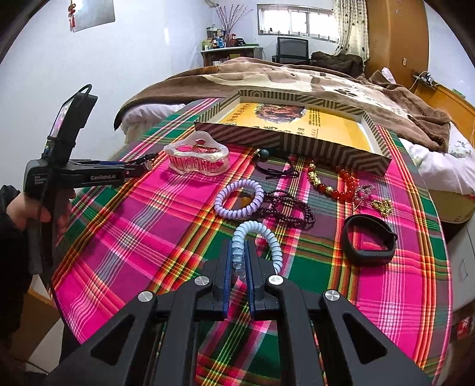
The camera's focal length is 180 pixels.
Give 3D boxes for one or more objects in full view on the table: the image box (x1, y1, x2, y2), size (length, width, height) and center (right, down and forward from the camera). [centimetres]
1. black fitness band: [341, 214, 398, 266]; [7.6, 5.3, 1.7]; [13.2, 4.6, 14.1] cm
2. purple coil hair tie: [214, 179, 264, 219]; [5.0, 4.7, 1.8]; [0.2, 0.7, 19.1] cm

